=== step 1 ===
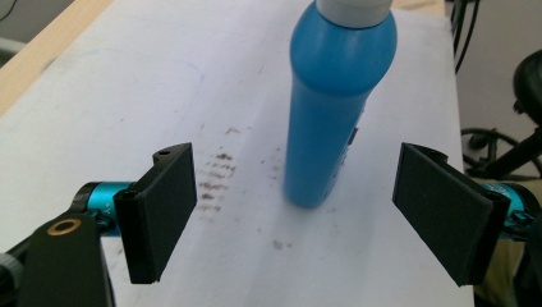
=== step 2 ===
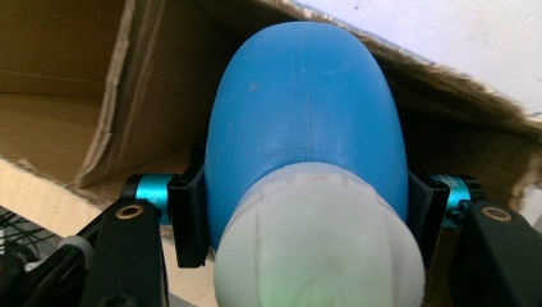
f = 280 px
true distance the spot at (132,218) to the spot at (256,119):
4.1 cm.
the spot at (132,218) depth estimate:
7.0 cm.
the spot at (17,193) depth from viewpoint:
11.8 cm.
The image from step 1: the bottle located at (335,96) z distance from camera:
14.9 cm.
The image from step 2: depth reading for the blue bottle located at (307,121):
7.4 cm.
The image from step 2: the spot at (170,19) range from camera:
12.2 cm.
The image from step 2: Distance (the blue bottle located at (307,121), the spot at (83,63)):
20.9 cm.
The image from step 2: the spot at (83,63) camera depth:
20.6 cm.
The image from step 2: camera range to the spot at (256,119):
7.7 cm.
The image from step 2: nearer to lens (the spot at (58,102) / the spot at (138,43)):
The spot at (138,43).
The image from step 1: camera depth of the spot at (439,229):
8.2 cm.
